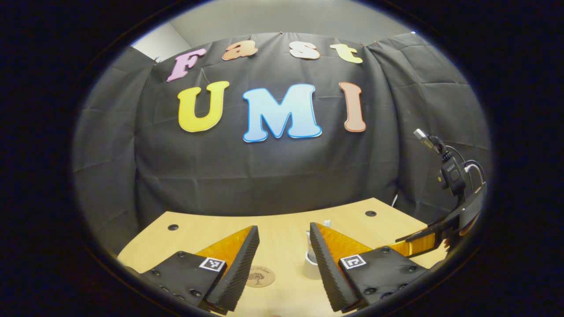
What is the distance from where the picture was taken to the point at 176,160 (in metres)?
0.633

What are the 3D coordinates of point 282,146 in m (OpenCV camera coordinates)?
(0.001, -0.089, 0.690)

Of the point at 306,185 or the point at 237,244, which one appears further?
the point at 306,185

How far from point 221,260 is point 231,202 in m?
0.664

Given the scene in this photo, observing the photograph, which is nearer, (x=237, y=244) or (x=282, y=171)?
(x=237, y=244)

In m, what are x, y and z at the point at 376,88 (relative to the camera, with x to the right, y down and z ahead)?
(0.711, -0.630, 0.736)

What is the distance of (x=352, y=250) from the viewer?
0.241 feet

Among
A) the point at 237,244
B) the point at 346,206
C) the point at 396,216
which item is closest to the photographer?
the point at 237,244

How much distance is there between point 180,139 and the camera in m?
0.637

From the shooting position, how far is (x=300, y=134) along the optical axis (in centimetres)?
68.7

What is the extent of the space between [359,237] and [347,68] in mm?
1151

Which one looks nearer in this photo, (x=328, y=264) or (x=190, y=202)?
(x=328, y=264)

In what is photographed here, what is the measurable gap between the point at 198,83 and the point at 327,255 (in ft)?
3.377

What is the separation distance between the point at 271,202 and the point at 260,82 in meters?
0.749

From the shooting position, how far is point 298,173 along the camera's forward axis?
0.696m

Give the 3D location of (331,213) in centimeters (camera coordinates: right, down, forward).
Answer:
(22.7, 26.6, 58.8)

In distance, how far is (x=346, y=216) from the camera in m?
0.536

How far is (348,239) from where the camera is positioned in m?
0.091

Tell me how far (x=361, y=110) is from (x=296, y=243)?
0.864 metres

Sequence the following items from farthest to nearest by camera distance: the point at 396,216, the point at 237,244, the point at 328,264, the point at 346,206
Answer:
1. the point at 346,206
2. the point at 396,216
3. the point at 237,244
4. the point at 328,264

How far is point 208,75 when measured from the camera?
0.650 metres

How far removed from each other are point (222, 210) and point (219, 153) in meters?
0.338

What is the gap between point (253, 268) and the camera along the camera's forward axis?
0.273m
